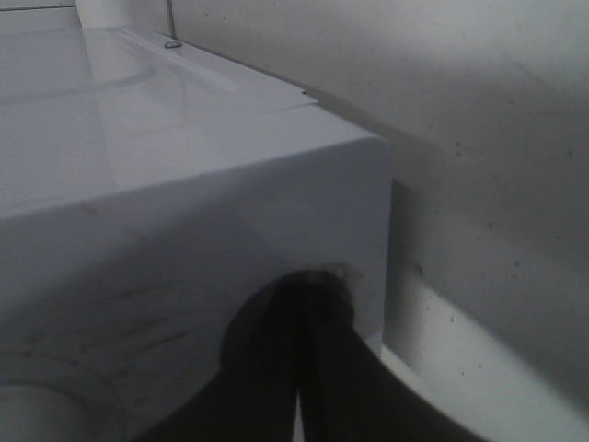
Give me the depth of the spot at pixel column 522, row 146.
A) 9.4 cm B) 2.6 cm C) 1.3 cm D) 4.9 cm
A
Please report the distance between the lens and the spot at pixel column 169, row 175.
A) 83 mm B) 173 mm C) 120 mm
A
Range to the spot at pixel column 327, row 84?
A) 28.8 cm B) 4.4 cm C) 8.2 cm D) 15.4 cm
D
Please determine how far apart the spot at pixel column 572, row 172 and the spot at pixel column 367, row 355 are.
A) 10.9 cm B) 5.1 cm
B
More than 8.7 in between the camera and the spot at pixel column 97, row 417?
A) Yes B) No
B
